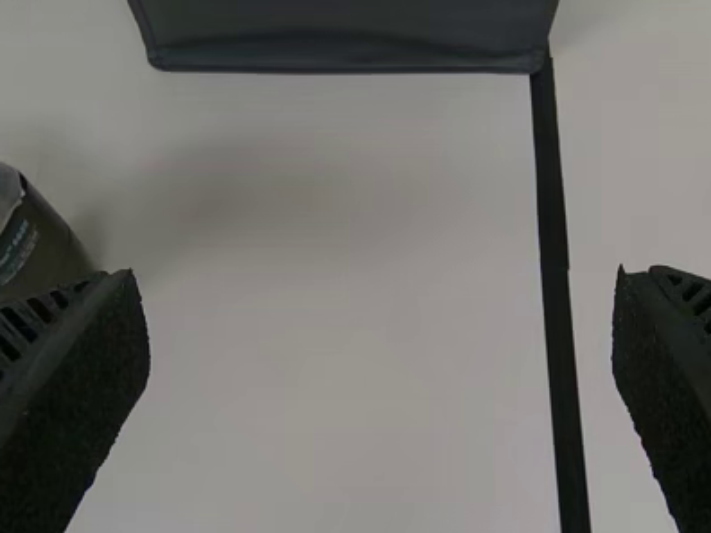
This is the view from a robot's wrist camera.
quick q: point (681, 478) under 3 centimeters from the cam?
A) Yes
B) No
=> B
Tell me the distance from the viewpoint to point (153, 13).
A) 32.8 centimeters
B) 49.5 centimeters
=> B
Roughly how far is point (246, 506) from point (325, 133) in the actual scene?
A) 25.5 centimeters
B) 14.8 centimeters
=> A
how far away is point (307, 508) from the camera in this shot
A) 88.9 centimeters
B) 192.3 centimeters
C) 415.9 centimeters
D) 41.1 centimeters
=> D
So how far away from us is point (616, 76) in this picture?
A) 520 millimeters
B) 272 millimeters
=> A
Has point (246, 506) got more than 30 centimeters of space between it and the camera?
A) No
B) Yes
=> B
